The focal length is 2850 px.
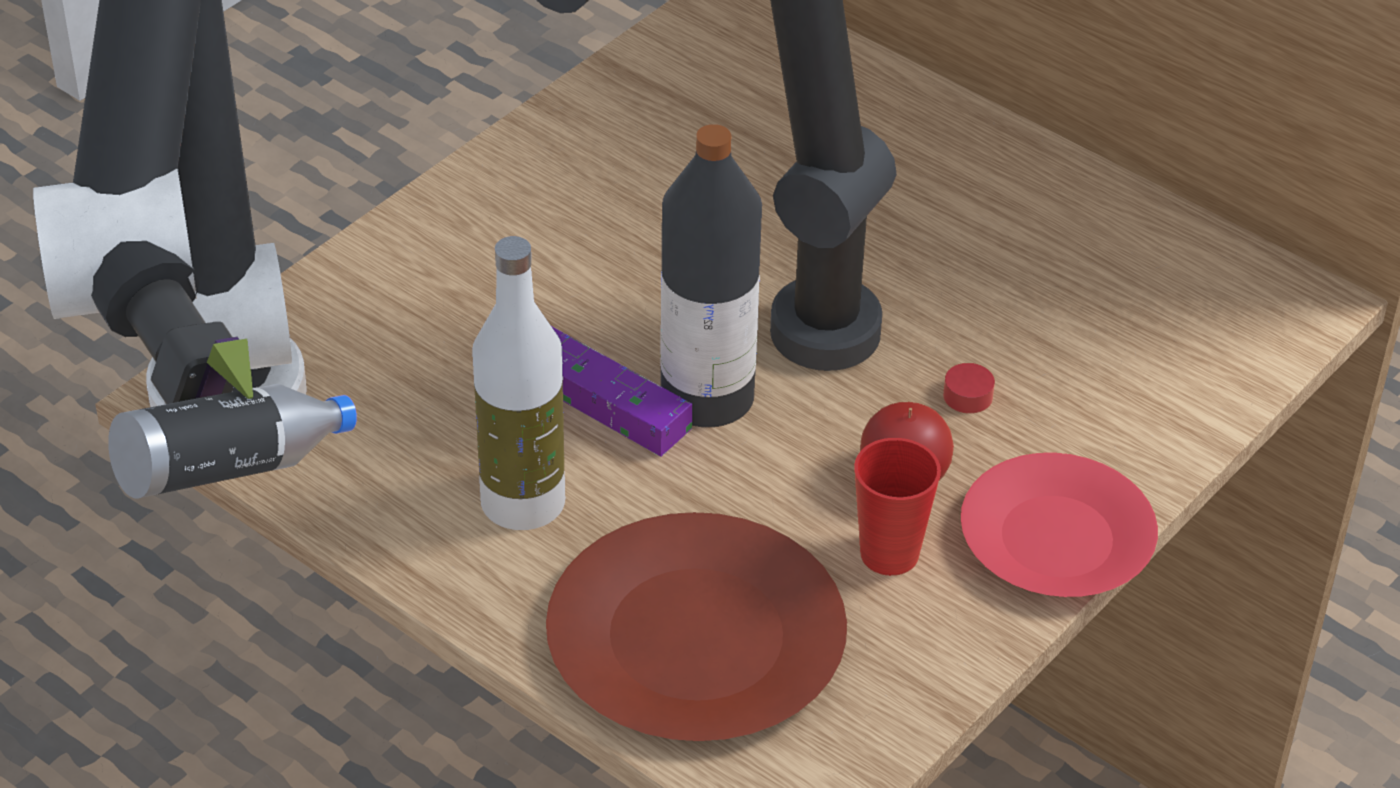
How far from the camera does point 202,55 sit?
7.980ft

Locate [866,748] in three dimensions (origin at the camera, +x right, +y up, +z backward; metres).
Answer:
(0.138, -0.294, -2.361)

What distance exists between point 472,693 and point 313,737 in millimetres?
204

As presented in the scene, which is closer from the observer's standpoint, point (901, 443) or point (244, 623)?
point (901, 443)

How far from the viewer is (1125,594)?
327.6 centimetres

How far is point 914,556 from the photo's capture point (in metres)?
2.490

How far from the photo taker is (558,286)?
2.760 meters

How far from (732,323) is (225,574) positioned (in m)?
1.335

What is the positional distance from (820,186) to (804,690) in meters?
0.458

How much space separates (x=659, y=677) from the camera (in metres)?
2.407

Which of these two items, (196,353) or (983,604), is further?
(983,604)

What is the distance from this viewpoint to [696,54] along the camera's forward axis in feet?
9.922

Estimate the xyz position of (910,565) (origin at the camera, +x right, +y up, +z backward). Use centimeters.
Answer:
(18.5, -15.0, -249.7)

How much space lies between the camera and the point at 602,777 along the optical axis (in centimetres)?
344.9

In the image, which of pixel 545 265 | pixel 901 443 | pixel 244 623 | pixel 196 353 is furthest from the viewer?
pixel 244 623

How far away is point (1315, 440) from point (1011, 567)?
1.902 feet

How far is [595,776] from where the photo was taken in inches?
135.81

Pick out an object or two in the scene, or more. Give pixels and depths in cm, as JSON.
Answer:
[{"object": "plate", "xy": [696, 626], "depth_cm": 244.8}]
